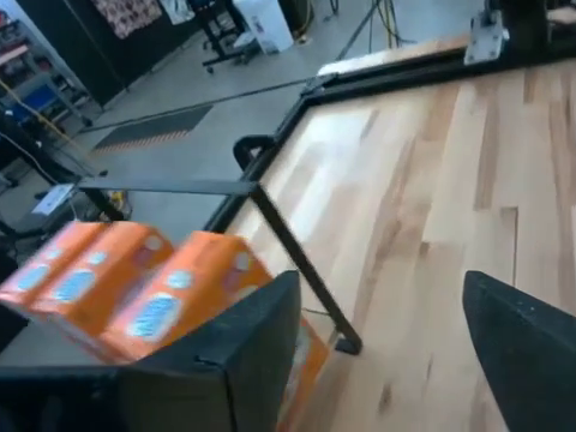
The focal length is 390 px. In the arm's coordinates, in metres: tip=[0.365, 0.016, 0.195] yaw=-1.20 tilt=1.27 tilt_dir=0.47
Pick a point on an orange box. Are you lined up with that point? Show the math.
Orange box: at (28, 282)
Spot straight below the gripper: below the picture
Gap right in the picture ≈ -0.241 m
Gap up in the picture ≈ 0.098 m
Picture right, in the arm's axes = (cos(yaw), sin(yaw)) = (cos(-1.20), sin(-1.20)) = (0.362, -0.932)
Picture up, in the arm's axes = (-sin(yaw), cos(yaw)) = (0.932, 0.362)
Move = gap right × picture right + gap up × picture up = -0.241 × (0.362, -0.932) + 0.098 × (0.932, 0.362) = (0.004, 0.260) m
Goal = tip + move = (0.365, 0.016) + (0.004, 0.260) = (0.369, 0.276) m
Length of the move = √(0.004² + 0.260²) = 0.260 m
Lined up (within 0.02 m)? 0.260 ≥ 0.02, so no
